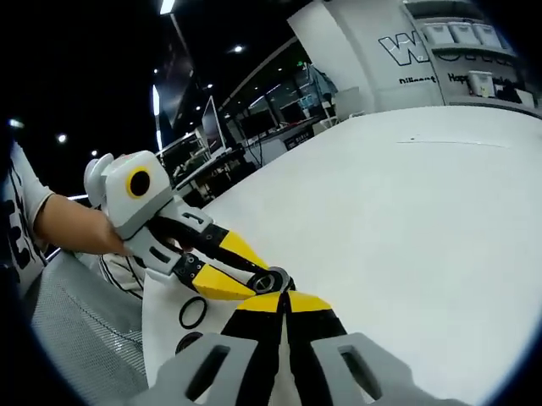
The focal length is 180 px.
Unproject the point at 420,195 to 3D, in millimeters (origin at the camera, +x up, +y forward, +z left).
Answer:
(13, 157, -160)

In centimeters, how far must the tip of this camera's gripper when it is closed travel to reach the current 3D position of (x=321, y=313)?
5.0

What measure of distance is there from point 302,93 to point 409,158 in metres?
3.682

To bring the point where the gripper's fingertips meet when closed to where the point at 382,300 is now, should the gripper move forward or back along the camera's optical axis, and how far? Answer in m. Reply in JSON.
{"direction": "back", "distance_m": 0.030}

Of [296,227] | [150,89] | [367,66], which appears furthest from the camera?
[150,89]

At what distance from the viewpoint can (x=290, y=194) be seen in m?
0.319

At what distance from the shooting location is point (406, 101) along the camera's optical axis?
29.52 inches

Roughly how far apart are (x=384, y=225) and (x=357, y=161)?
204 millimetres

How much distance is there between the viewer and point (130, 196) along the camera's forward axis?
0.339 ft

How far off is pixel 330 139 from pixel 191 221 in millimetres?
572

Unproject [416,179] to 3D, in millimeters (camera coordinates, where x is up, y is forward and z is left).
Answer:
(37, 184, -180)

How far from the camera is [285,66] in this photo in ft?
9.473

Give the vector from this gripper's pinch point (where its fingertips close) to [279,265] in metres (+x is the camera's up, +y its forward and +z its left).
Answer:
(0.003, 0.051, 0.004)

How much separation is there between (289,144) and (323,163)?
5.848ft

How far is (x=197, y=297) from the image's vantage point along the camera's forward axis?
17.7 cm

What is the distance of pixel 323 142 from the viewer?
0.582 metres

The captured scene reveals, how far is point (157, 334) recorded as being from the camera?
13.8 cm

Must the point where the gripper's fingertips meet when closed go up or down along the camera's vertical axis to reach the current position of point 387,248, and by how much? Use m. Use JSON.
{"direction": "up", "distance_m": 0.027}

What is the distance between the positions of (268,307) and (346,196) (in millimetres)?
187

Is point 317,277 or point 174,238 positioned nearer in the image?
point 317,277

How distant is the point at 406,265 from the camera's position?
107 millimetres

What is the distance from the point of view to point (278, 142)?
199.8cm

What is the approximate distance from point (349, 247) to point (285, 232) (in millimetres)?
89

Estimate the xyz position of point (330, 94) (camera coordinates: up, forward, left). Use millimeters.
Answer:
(1453, 1899, -662)

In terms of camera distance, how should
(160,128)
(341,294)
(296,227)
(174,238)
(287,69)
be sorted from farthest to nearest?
(160,128), (287,69), (296,227), (174,238), (341,294)

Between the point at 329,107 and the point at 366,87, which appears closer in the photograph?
the point at 366,87

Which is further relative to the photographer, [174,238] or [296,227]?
[296,227]
